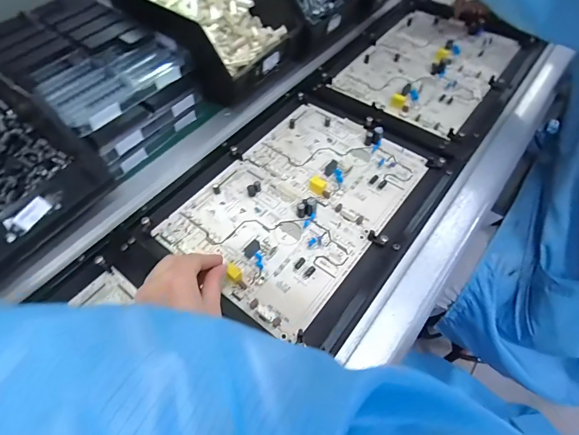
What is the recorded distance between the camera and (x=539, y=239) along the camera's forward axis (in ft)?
1.748

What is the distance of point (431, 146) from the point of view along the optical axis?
449 mm

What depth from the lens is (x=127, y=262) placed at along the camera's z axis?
0.365m

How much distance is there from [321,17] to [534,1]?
0.271 metres

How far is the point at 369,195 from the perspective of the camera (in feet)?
1.348

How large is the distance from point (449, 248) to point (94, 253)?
14.51 inches

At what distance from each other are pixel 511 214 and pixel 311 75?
0.399 metres

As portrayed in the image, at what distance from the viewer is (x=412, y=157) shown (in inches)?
17.42

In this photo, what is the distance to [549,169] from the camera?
57.3 cm

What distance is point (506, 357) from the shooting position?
57.1cm

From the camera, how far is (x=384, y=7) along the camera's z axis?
662 mm

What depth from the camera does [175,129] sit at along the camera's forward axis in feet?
1.506

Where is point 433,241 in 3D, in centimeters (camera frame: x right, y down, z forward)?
(15.1, 2.5, 36.4)

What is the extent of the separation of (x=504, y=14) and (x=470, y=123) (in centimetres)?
15.6

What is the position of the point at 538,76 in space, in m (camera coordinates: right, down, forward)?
(0.371, -0.209, 0.516)

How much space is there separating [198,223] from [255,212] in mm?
66

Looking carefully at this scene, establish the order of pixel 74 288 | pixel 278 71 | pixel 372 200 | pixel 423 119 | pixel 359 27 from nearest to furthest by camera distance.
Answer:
pixel 74 288
pixel 372 200
pixel 423 119
pixel 278 71
pixel 359 27

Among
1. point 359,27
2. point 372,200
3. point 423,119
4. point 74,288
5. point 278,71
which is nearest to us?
point 74,288

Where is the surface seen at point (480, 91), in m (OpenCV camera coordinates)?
(0.277, -0.183, 0.504)

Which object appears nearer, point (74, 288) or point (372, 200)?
point (74, 288)

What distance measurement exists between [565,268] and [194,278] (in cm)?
54.0

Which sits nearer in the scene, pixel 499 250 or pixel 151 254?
pixel 151 254
